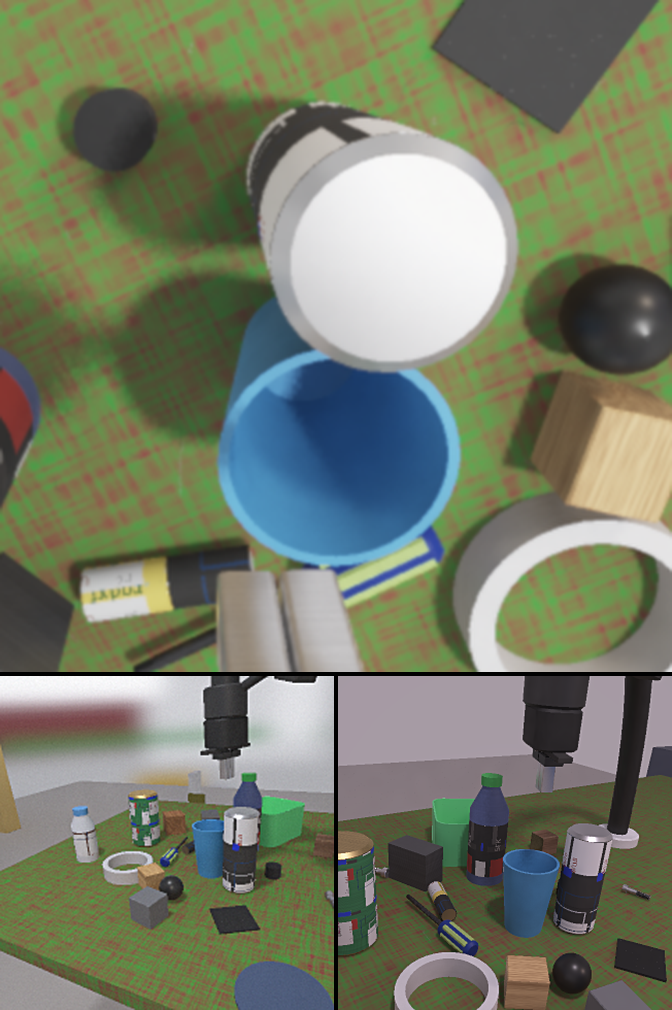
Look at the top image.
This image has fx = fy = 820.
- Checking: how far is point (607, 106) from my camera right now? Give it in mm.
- 310 millimeters.
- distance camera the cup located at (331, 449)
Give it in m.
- 0.296 meters.
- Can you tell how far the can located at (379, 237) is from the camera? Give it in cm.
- 17.5 centimeters.
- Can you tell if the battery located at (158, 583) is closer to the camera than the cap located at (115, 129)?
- No.
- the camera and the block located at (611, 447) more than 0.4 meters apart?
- No.
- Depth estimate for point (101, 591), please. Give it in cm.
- 32.5 centimeters.
